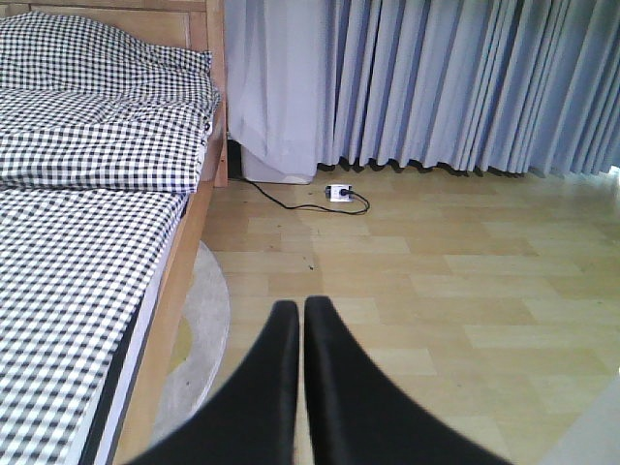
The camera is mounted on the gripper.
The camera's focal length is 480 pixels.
pixel (x=346, y=192) range from camera (m)	2.18
Euclidean distance pixel (x=70, y=326) to pixel (x=412, y=336) (m)	1.01
pixel (x=70, y=326) range from camera (m)	0.73
Euclidean pixel (x=187, y=361)–pixel (x=501, y=353) (m)	0.90
